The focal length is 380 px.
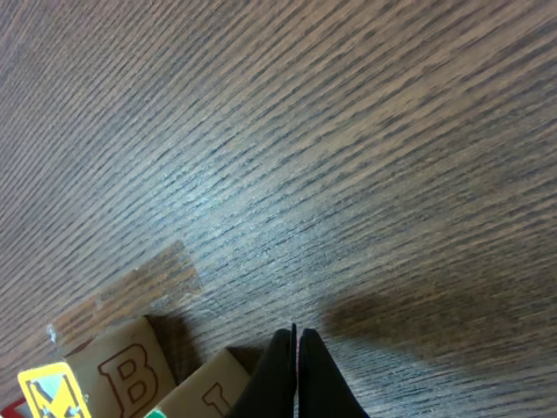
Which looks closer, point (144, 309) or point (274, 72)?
point (274, 72)

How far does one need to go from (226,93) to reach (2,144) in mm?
110

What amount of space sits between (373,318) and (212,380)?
0.162ft

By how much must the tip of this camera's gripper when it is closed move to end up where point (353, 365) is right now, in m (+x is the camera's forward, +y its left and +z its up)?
(0.006, -0.016, -0.008)

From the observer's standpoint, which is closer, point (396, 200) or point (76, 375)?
point (396, 200)

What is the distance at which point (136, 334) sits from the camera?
12.7 cm

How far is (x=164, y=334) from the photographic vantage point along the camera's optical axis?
13.2 centimetres

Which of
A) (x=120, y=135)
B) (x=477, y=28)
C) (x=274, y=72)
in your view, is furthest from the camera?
(x=120, y=135)

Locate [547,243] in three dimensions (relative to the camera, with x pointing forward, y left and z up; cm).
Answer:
(7.5, -5.6, -0.7)

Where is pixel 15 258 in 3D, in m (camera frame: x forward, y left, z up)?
(0.166, 0.113, -0.021)

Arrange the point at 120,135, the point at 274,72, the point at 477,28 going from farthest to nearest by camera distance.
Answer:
the point at 120,135, the point at 274,72, the point at 477,28

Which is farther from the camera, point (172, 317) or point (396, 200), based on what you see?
point (172, 317)

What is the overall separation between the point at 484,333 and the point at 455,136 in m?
0.05

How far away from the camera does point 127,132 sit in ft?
0.41

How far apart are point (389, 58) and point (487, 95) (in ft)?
0.07

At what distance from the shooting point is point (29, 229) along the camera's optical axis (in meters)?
0.16

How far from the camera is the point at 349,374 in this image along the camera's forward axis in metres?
0.10

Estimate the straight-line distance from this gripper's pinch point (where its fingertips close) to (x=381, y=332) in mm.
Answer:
22

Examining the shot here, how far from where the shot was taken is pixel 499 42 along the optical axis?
2.87 inches

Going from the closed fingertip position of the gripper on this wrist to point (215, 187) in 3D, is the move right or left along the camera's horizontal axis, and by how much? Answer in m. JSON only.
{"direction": "left", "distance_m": 0.023}

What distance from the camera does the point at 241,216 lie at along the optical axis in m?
0.11

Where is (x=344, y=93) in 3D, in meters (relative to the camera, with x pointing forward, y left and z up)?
(0.089, -0.016, 0.028)

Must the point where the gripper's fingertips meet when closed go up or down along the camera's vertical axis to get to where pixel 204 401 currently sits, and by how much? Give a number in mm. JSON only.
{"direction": "down", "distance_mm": 17}

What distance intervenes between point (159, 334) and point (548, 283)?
117 millimetres

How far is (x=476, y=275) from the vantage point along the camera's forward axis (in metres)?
0.08

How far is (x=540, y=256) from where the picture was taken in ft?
0.25

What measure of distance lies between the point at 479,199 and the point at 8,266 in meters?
0.19
